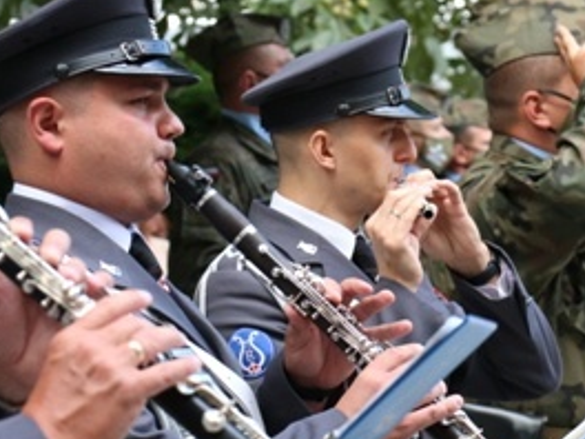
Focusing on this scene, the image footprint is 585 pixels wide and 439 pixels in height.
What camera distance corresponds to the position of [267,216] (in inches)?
235

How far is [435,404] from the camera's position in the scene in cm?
463

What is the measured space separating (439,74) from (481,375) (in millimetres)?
10305

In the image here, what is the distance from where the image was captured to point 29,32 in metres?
4.69

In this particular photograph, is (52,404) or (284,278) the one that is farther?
(284,278)

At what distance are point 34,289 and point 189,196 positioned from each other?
1896mm

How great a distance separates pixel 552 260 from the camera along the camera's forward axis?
23.0 feet

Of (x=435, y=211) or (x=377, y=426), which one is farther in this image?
(x=435, y=211)

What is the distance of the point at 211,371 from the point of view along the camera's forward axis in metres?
4.43

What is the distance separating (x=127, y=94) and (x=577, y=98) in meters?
2.67

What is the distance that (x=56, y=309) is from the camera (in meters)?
3.46

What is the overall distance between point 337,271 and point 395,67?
62 cm

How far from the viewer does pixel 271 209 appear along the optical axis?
599cm

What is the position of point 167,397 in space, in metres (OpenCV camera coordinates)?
(-0.18, 0.25, 3.55)

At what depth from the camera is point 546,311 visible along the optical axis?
7.27 meters

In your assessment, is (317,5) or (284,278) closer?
(284,278)

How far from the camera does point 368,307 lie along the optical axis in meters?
4.92

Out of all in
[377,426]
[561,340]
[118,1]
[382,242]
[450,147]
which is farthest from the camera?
[450,147]

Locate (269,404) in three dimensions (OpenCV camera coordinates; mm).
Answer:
(-47, 371, 5023)

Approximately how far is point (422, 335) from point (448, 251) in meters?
0.43

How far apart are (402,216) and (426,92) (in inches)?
311

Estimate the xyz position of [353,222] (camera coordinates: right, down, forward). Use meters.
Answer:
(0.15, 0.01, 6.06)

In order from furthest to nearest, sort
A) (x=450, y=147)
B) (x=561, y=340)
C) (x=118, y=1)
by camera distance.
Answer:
(x=450, y=147) → (x=561, y=340) → (x=118, y=1)
